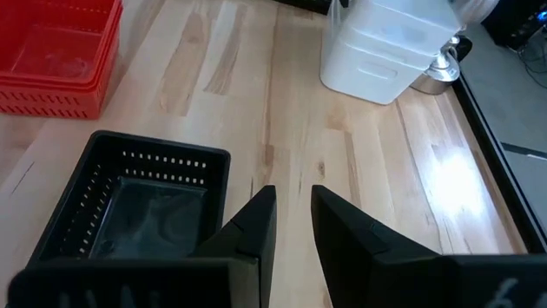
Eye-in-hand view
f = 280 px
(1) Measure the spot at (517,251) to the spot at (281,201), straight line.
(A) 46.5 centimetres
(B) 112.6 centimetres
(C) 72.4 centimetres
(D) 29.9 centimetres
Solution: D
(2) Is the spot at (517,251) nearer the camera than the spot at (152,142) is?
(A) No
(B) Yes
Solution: A
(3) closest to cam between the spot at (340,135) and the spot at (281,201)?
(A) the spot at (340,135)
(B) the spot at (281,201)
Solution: B
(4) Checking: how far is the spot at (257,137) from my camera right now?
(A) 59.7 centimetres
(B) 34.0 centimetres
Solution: B
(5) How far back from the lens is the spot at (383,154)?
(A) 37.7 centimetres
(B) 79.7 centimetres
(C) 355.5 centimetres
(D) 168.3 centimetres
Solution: A
